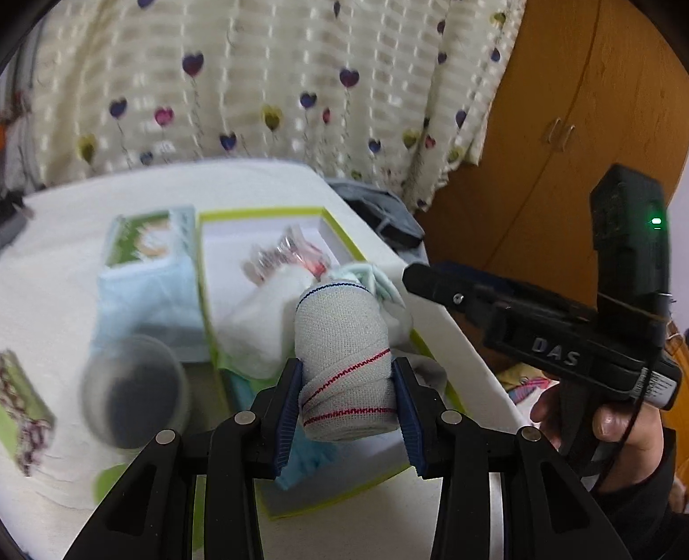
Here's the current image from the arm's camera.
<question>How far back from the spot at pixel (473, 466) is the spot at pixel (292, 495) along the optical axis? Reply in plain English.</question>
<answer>Around 7.3 centimetres, I think.</answer>
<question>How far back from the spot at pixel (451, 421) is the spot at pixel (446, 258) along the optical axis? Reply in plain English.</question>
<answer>Around 96.7 centimetres, I think.</answer>
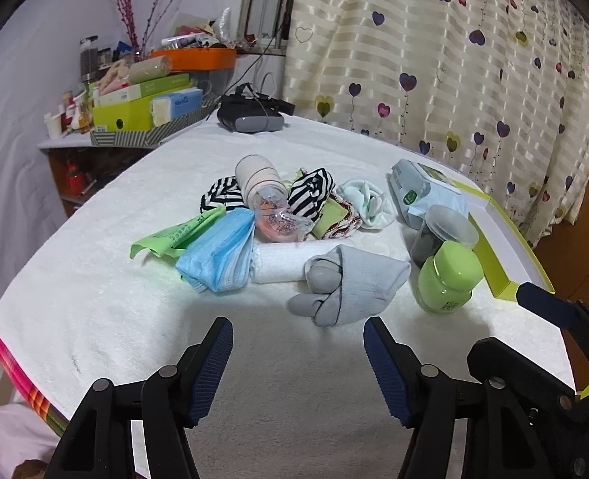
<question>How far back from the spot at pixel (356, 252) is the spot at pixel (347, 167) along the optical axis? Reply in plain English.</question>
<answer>Around 23.1 centimetres, I think.</answer>
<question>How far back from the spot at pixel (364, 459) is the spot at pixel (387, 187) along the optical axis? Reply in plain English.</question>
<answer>Around 28.8 centimetres, I think.</answer>
